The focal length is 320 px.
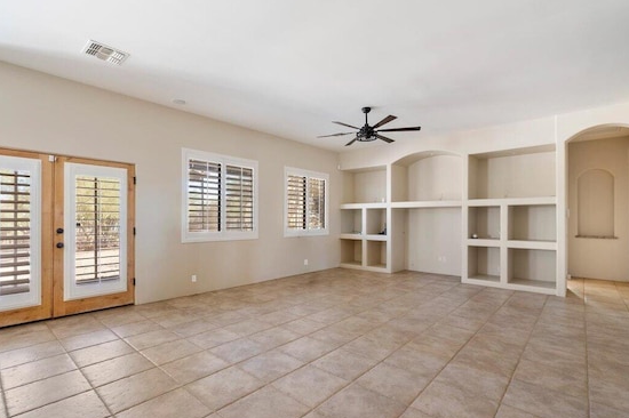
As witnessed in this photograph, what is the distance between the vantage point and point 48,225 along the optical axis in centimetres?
399

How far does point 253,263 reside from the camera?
6.39 metres

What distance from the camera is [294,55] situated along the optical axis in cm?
363

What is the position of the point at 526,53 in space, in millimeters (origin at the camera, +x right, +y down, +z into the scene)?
(2280, -1676, 3607)

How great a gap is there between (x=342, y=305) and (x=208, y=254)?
8.27ft

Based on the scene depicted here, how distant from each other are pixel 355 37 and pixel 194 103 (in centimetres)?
289

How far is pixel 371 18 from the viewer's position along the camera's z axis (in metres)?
2.99

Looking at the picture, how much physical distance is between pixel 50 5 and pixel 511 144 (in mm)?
6855

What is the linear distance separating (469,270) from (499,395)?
451 cm

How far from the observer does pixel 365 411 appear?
2.23 metres

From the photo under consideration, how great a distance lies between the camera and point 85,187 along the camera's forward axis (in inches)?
171

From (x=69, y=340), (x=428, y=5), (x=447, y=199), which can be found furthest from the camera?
(x=447, y=199)

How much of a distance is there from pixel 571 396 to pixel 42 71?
6.39m

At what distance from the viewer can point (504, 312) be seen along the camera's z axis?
4635mm

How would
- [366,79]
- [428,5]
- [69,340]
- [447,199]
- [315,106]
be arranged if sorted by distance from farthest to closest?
[447,199] > [315,106] > [366,79] > [69,340] > [428,5]

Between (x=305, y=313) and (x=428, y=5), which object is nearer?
(x=428, y=5)

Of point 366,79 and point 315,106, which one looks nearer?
point 366,79

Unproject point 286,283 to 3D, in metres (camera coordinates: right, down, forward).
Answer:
(-0.57, 1.51, 6.42)

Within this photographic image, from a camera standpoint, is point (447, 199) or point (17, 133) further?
point (447, 199)

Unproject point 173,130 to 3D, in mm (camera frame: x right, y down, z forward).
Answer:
(-2330, -1283, 5276)

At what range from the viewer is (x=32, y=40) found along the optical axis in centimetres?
328

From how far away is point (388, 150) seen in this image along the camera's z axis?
25.6 feet

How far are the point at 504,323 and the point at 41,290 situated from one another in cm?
589
